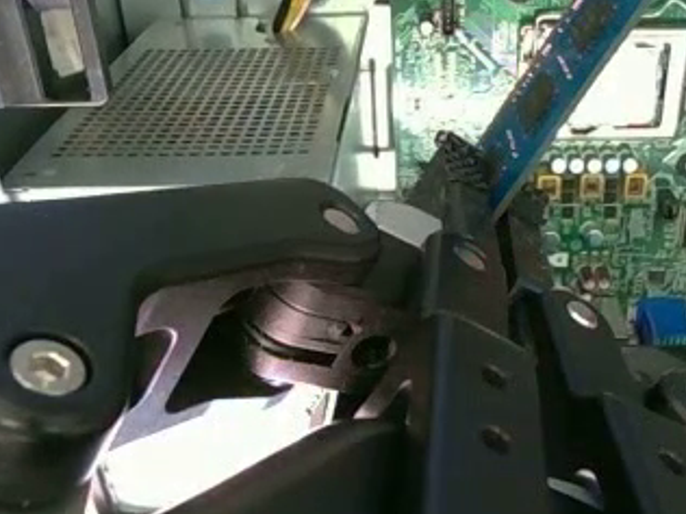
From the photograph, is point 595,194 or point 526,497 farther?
point 595,194

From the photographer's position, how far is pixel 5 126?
0.22m

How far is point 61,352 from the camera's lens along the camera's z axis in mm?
76

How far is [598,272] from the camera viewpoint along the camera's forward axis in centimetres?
37.8

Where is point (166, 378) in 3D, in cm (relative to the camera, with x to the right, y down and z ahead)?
(-2.0, 1.4, 10.2)

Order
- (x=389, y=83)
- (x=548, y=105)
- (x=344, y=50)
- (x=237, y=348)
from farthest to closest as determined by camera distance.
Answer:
(x=389, y=83)
(x=344, y=50)
(x=548, y=105)
(x=237, y=348)

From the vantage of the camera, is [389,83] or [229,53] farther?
[389,83]

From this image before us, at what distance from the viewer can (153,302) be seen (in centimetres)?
9.0

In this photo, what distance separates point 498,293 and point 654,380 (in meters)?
0.02

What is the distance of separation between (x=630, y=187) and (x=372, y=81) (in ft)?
0.38

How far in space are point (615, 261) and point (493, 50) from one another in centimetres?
11.2

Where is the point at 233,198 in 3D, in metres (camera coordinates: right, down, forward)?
(-0.013, -0.007, 0.107)

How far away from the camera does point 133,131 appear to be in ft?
0.83

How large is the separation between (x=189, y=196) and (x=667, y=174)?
0.29 metres

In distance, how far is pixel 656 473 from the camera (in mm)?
87

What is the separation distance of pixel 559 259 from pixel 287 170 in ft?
0.64

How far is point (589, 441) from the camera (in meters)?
0.10

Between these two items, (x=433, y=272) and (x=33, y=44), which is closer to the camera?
(x=433, y=272)

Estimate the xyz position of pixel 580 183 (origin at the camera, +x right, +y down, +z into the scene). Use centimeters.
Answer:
(9.8, -3.1, 35.0)

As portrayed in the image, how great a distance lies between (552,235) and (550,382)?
0.869 ft

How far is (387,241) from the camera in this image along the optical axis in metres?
0.13

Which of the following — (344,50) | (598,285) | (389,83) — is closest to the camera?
(344,50)

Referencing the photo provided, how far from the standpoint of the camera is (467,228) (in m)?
0.14
